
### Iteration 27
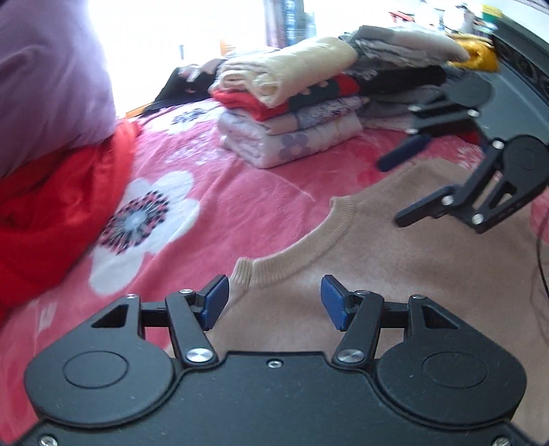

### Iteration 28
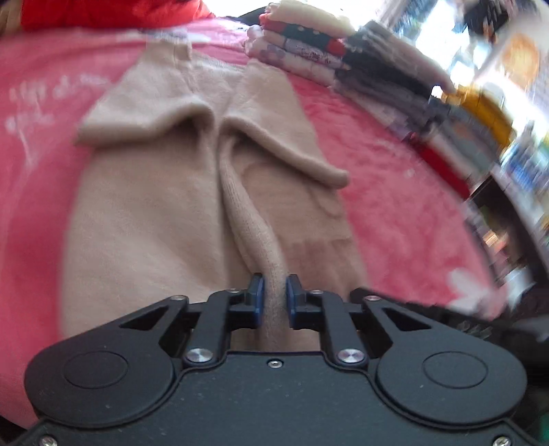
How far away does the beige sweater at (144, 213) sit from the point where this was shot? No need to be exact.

140 millimetres

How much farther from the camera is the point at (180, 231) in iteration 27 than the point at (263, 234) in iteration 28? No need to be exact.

118 millimetres

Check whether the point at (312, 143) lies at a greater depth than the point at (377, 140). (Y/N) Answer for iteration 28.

N

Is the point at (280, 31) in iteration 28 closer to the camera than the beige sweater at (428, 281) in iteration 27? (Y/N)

N

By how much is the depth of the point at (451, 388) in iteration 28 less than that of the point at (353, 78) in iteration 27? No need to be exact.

315 millimetres

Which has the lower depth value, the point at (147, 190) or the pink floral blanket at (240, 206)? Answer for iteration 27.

the pink floral blanket at (240, 206)

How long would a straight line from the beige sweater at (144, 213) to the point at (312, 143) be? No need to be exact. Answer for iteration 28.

166 millimetres

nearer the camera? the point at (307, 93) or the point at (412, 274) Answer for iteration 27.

the point at (412, 274)

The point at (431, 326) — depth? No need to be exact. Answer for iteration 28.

67 millimetres

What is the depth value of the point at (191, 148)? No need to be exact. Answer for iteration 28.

191 millimetres

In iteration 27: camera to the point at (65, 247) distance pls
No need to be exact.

234 millimetres

